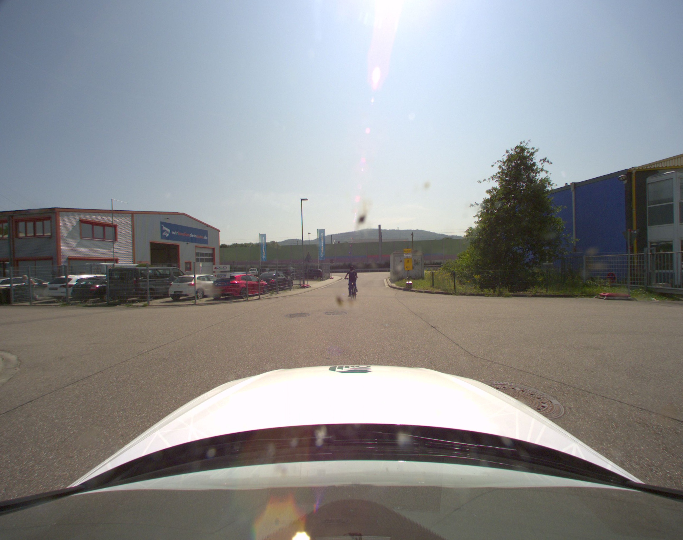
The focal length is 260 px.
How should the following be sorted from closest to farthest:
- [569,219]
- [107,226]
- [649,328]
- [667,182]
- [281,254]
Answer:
[649,328]
[667,182]
[569,219]
[107,226]
[281,254]

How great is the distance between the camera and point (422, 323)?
690cm

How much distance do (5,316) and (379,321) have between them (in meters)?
14.8

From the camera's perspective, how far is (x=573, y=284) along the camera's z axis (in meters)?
14.4

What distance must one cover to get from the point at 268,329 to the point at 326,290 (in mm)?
11604

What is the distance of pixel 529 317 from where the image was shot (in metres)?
7.64

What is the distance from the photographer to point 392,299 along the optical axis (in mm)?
12275

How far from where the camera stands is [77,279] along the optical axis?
13616 millimetres

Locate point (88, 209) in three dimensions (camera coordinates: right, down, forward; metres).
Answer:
(-23.06, -5.18, 22.82)

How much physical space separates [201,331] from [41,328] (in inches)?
228

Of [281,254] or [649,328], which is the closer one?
[649,328]

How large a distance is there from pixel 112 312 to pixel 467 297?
1581 centimetres

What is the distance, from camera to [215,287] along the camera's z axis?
1388 centimetres

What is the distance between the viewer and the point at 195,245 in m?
35.2

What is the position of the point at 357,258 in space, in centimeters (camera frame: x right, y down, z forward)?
(272, -231, 6115)

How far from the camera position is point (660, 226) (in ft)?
45.1

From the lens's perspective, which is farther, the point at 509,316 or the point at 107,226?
the point at 107,226

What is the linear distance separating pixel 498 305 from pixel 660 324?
13.1 ft

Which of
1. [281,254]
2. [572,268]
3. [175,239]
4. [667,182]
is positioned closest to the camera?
[667,182]

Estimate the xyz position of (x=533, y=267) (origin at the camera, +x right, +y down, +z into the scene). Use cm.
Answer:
(1393, -10, 1897)

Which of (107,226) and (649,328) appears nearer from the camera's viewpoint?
(649,328)

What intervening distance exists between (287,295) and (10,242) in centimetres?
2507

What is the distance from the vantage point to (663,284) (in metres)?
11.7
